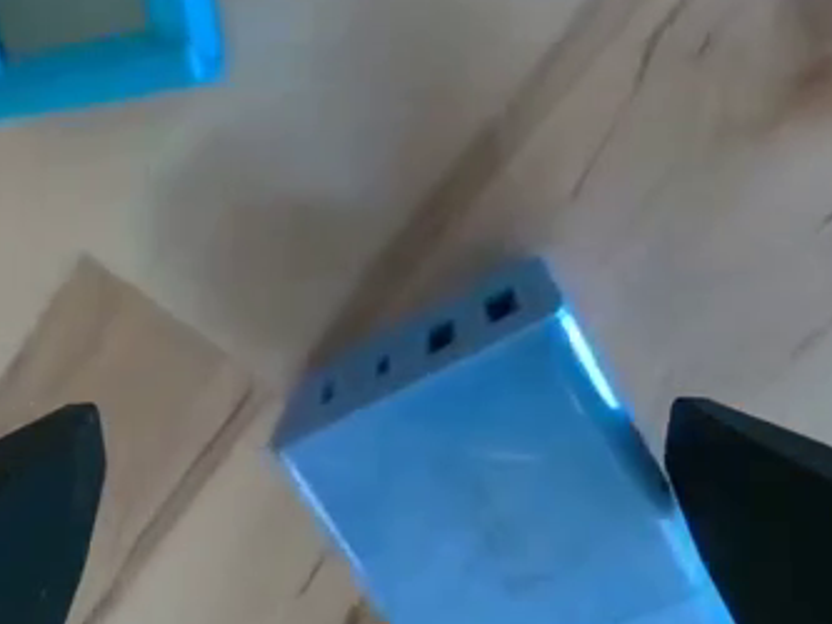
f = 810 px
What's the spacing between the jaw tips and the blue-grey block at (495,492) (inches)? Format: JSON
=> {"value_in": 0.6}
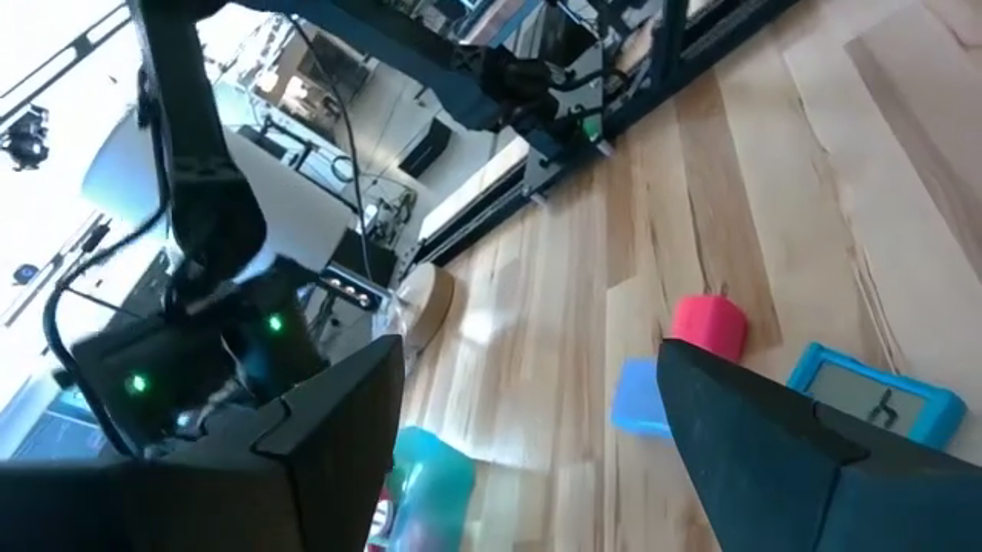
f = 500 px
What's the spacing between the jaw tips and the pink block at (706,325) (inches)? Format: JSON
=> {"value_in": 8.4}
